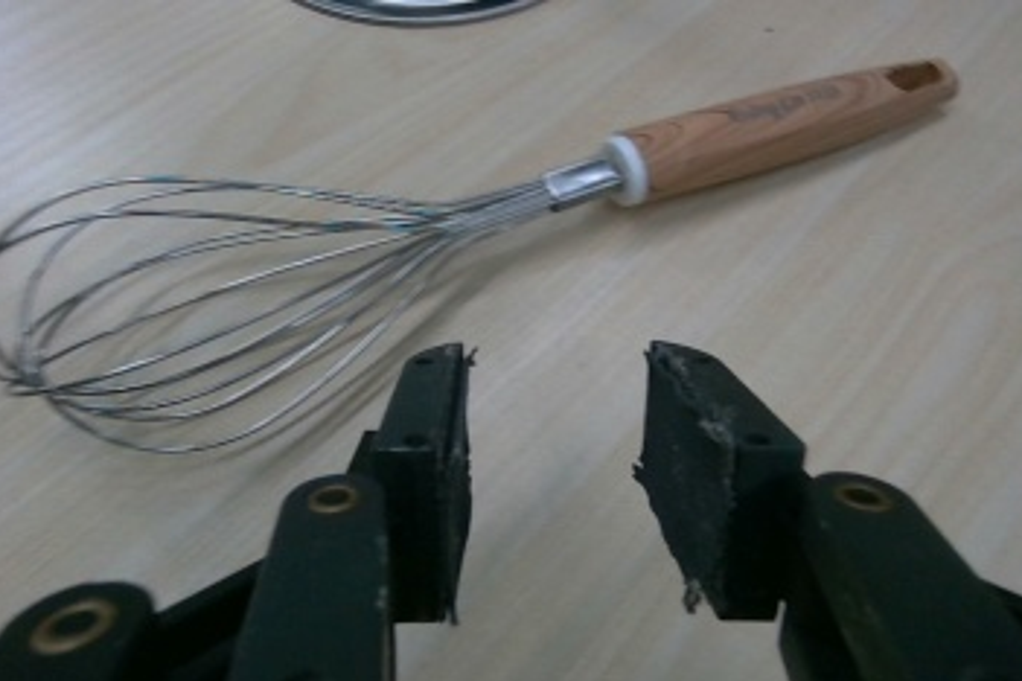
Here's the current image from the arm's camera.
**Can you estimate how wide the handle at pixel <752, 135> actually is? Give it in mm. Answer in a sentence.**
A grasp on the handle at pixel <752, 135> requires a jaw opening of about 20 mm.

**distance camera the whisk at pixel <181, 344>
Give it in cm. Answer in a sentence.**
The whisk at pixel <181, 344> lies at roughly 15.7 cm from the camera.

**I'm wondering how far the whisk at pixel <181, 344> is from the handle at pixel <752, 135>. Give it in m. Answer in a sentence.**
The real-world distance between the handle at pixel <752, 135> and the whisk at pixel <181, 344> is approximately 0.161 m.

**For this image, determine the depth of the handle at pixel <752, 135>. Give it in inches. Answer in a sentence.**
The handle at pixel <752, 135> appears at a camera distance of 6.9 in.

